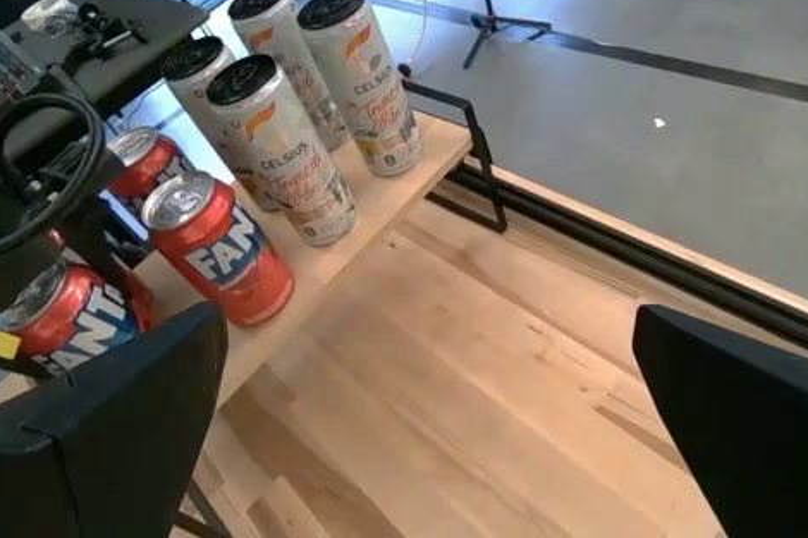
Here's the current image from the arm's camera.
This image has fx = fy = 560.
1. How distant is the red can seen at (69, 315) from the gripper fingertips, in centimeters?
31.2cm
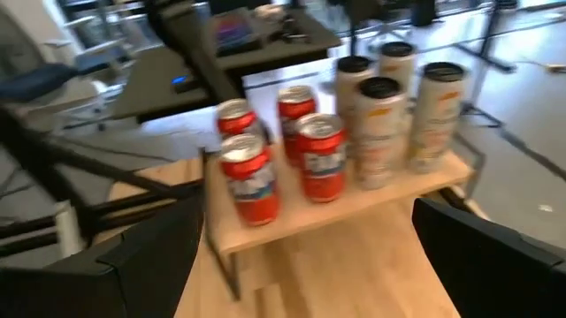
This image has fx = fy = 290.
2. How distant is the red can seen at (236, 122) from the gripper fingertips, in centimeters?
31.2cm
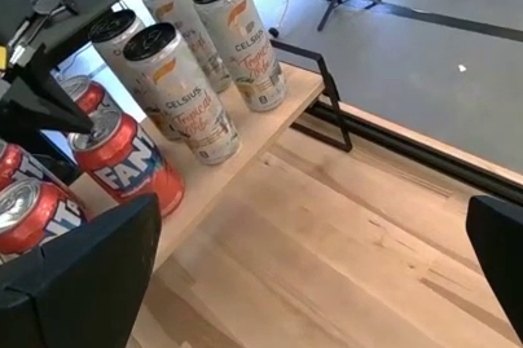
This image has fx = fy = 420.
3. How distant is the shelf board seen at (260, 126) from the gripper fingertips, in centimeters?
38.9cm
